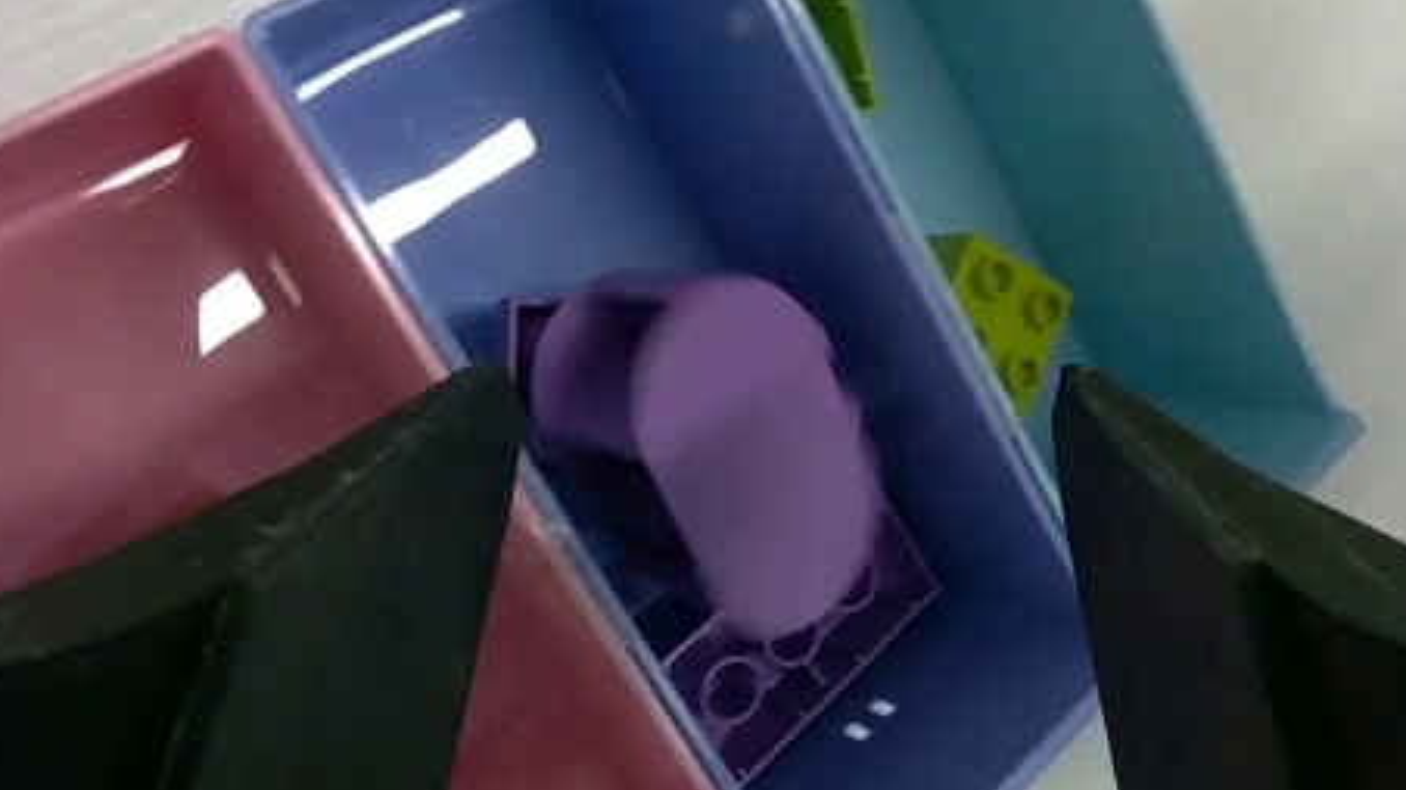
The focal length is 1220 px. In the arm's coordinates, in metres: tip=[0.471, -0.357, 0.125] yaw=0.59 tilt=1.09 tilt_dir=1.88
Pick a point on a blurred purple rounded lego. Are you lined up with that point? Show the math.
Blurred purple rounded lego: pixel (738, 430)
Going straight down, the gripper lands at: (656, 401)
Offset right in the picture ≈ 0.015 m
Offset up in the picture ≈ -0.004 m
Picture right, in the arm's axes = (cos(yaw), sin(yaw)) = (cos(0.59), sin(0.59)) = (0.831, 0.556)
Picture up, in the arm's axes = (-sin(yaw), cos(yaw)) = (-0.556, 0.831)
Move = offset right · picture right + offset up · picture up = 0.015 · (0.831, 0.556) + (-0.004) · (-0.556, 0.831) = (0.015, 0.005) m
Goal = tip + move = (0.471, -0.357) + (0.015, 0.005) = (0.486, -0.352) m
Length of the move = √(0.015² + 0.005²) = 0.016 m
Lined up (within 0.02 m)? 0.016 < 0.02, so yes
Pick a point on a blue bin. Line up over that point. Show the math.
Blue bin: pixel (483, 119)
Going straight down, the gripper lands at: (656, 401)
Offset right in the picture ≈ -0.015 m
Offset up in the picture ≈ 0.056 m
Picture right, in the arm's axes = (cos(yaw), sin(yaw)) = (cos(0.59), sin(0.59)) = (0.831, 0.556)
Picture up, in the arm's axes = (-sin(yaw), cos(yaw)) = (-0.556, 0.831)
Move = offset right · picture right + offset up · picture up = -0.015 · (0.831, 0.556) + 0.056 · (-0.556, 0.831) = (-0.044, 0.038) m
Goal = tip + move = (0.471, -0.357) + (-0.044, 0.038) = (0.427, -0.319) m
Length of the move = √((-0.044)² + 0.038²) = 0.058 m
Lined up already (within 0.02 m)? 0.058 ≥ 0.02, so no
